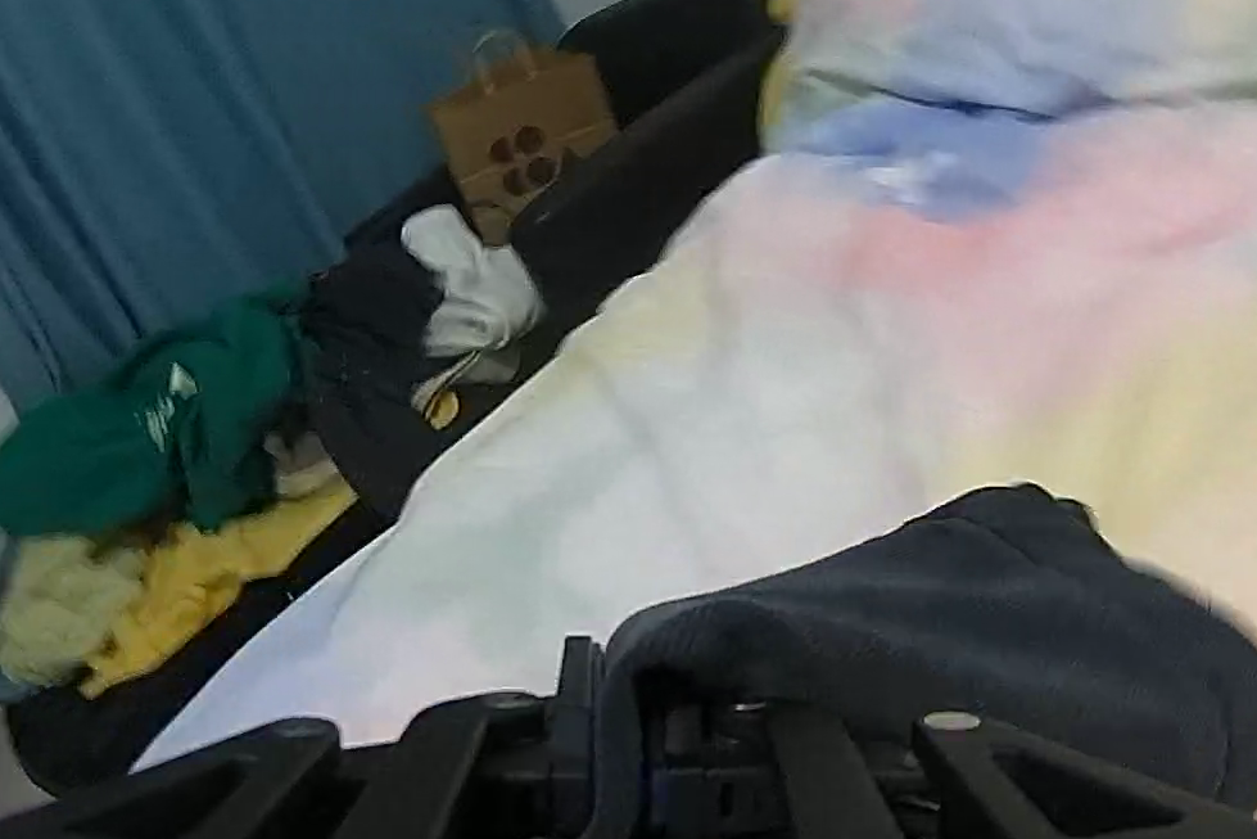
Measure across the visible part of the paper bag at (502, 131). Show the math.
Physical size: about 32.6 cm
Opposite edges: (454, 179), (581, 54)
Apparent size = sqrt((581 - 454)^2 + (179 - 54)^2) = 178 px
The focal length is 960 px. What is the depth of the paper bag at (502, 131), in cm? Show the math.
Distance from the camera = focal length * physical size / apparent size = 960 * 32.6 / 178 = 175.8 cm
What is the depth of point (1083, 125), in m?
0.594
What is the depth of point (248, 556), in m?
1.169
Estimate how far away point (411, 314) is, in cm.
130.5
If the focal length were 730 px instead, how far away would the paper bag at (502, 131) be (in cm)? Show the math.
Distance from the camera = focal length * physical size / apparent size = 730 * 32.6 / 178 = 133.7 cm
